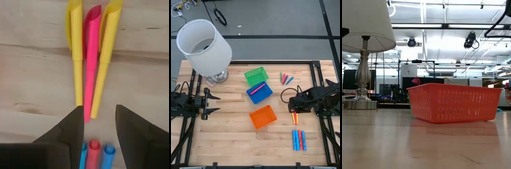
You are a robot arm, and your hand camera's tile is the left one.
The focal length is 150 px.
Prompt: The gripper needs to line up with the pink marker at (90, 51); what side-to-side move does that take?
Response: left by 0.008 meters

Prompt: Forward distance along the gripper's axis, fingertips to the pink marker at (90, 51)?
Response: 0.066 meters

